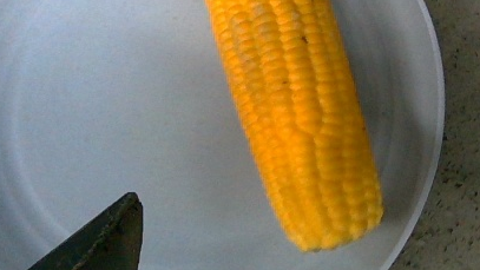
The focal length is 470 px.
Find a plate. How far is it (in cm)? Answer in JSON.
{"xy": [72, 142], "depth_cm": 20.4}
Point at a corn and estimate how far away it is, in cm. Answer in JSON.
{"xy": [283, 57], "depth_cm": 16.7}
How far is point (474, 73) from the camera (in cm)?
22.2
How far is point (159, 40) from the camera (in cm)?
21.8
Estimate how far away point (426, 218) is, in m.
0.20
